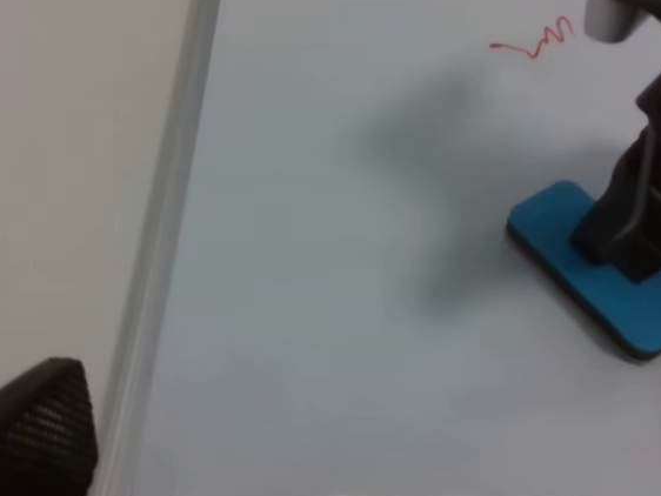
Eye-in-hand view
How much further from the lens than the whiteboard at column 306, row 254 is the red notes at column 540, row 45? A rough figure will do.

9 cm

Please tell me the depth of the point at column 240, row 74 as seen from the camera. A rough figure will do.

49 cm

If you stretched a string from the point at column 101, row 42 straight to the eraser at column 565, row 247, how long would it be? A rough figure will do.

35 cm

How far into the scene is the beige tabletop at column 48, row 135, counting from the camera? A rough figure will do.

46 cm

How far away does the point at column 507, row 96 sit from the point where this was shot? A rough figure will do.

47 cm

Along the viewing direction, how far away is the eraser at column 565, row 247? A rough figure will do.

40 cm

What's the difference between how far the point at column 445, row 374 is and how far the point at column 67, row 489 is from the camera? A rough figure will do.

25 cm

I'd like the distance from the camera to the point at column 211, row 175. A rough figure will do.

44 cm

